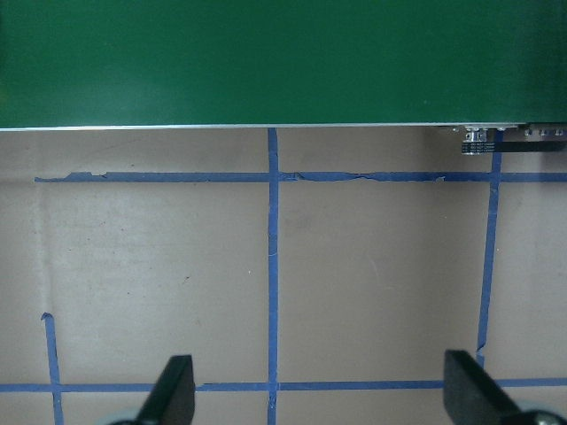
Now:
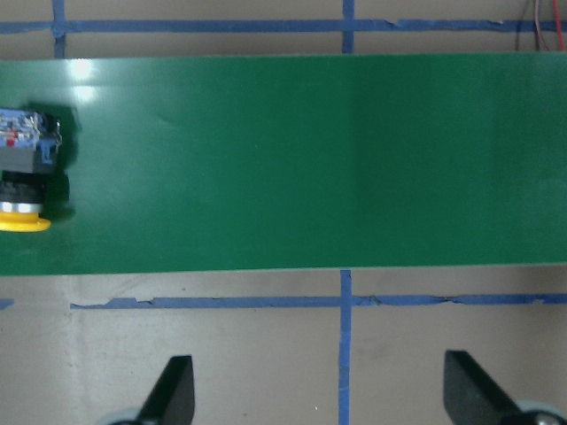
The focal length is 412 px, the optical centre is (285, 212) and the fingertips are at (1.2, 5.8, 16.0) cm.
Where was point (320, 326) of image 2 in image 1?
[251, 199]
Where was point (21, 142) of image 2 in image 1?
out of view
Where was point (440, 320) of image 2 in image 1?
[355, 195]
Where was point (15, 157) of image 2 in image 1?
out of view
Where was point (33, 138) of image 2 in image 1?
out of view
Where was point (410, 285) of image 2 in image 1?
[329, 163]
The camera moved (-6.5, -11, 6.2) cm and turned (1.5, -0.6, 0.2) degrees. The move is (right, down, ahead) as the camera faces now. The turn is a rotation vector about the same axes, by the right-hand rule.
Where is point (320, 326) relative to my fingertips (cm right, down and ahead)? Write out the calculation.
Match in image 1: (251, 199)
Lens distortion: small
With the camera's turn undone = (251, 199) rotated by (-1.5, 0.6, -0.2) degrees = (255, 210)
Parallax in y = 210 - 326 = -116 px
Pixels from centre = 210 - 212 = -2 px
Depth = (focal length * move down - pixels from centre * move ahead) / parallax = (412 * (-11) - (-2) * 6.2) / (-116) = (-4532 - (-12.4)) / (-116) = -4519.6 / (-116) = 39.0 cm
Right of the camera = (x - centre x) * depth / focal length = (320 - 285) * 39.0 / 412 = 3.3 cm
Down from the camera = (y - centre y) * depth / focal length = (326 - 212) * 39.0 / 412 = 10.8 cm
Offset = (right, down, depth) - fingertips = (3.3, 10.8, 39.0) - (1.2, 5.8, 16.0) = (2.1, 5.0, 23.0) cm
Would the fingertips close on that exact spot? no
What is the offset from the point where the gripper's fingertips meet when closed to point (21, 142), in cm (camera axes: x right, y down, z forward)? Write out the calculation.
Match in image 1: out of view, so can't triangulate
Estimated depth ~ 27.3 cm
Right of the camera = (x - centre x) * depth / focal length = (21 - 285) * 27.3 / 412 = -17.5 cm
Down from the camera = (y - centre y) * depth / focal length = (142 - 212) * 27.3 / 412 = -4.6 cm
Offset = (right, down, depth) - fingertips = (-17.5, -4.6, 27.3) - (1.2, 5.8, 16.0) = (-18.7, -10.4, 11.3) cm
Would the fingertips close on that exact spot? no
